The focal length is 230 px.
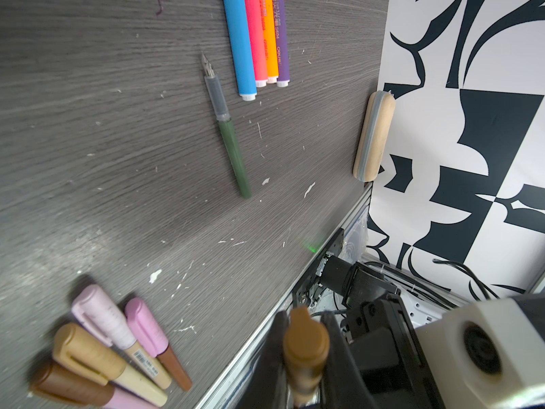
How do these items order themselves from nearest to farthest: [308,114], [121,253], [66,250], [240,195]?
[66,250] → [121,253] → [240,195] → [308,114]

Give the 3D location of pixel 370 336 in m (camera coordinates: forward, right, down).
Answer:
(0.143, 0.064, 0.079)

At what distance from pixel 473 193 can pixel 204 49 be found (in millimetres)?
624

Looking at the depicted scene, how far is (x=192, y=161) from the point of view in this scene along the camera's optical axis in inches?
7.59

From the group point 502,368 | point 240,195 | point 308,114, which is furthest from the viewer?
point 308,114

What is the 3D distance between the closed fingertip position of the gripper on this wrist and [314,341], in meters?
0.035

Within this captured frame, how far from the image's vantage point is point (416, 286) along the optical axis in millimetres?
656

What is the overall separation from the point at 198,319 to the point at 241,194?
5.15 inches

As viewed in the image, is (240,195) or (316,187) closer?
(240,195)

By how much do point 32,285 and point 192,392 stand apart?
0.218m

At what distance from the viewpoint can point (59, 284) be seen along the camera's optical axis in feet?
0.507

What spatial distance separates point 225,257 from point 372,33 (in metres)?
0.424

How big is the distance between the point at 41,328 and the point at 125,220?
0.069 meters

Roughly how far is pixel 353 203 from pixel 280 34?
17.30 inches

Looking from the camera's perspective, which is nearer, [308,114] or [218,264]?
[218,264]

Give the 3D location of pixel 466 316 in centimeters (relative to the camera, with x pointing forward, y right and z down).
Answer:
(9.3, 8.7, 4.7)

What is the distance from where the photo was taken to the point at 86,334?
16.6 cm

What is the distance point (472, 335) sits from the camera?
9.3cm

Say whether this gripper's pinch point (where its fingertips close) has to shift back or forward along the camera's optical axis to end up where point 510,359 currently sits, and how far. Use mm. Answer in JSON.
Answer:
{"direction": "back", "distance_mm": 19}

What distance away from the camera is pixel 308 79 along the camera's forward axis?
275mm

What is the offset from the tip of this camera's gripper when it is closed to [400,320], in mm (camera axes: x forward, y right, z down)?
(57, 78, 29)

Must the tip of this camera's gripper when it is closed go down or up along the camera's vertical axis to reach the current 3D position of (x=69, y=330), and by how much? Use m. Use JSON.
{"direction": "down", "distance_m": 0.023}

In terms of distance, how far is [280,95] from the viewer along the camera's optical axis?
0.246 metres

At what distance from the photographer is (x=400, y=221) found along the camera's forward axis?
2.124 feet

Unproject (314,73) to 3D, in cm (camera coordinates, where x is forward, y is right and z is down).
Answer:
(28.1, 5.4, -15.7)

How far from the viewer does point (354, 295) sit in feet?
1.310
